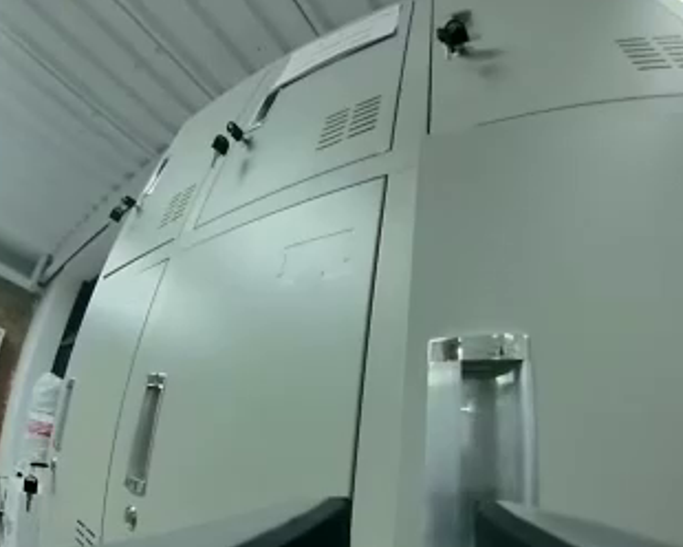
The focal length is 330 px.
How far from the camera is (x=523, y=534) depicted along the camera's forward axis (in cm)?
5.9

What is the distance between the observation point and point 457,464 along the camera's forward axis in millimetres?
108

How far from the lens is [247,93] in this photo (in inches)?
24.13

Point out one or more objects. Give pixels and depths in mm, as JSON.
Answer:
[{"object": "locker doors", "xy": [670, 431], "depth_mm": 77}, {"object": "handle", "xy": [472, 451], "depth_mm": 109}]

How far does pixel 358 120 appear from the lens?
329mm

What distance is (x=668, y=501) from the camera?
0.210 feet

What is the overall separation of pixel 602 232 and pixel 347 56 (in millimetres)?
451

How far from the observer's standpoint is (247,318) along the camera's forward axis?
258mm

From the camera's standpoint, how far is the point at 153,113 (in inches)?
79.90

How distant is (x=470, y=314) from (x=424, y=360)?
33 millimetres

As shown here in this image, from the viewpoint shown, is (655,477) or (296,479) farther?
(296,479)

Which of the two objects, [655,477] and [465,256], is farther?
[465,256]

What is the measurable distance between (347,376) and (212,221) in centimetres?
27.9

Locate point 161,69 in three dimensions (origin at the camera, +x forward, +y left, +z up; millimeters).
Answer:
(1759, 1041, 1170)

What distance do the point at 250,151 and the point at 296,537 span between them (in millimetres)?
444

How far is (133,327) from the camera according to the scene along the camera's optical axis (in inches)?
14.96

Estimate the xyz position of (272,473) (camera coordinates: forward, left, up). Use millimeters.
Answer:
(177, 45, -115)

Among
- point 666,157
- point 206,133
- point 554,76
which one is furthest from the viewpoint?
point 206,133
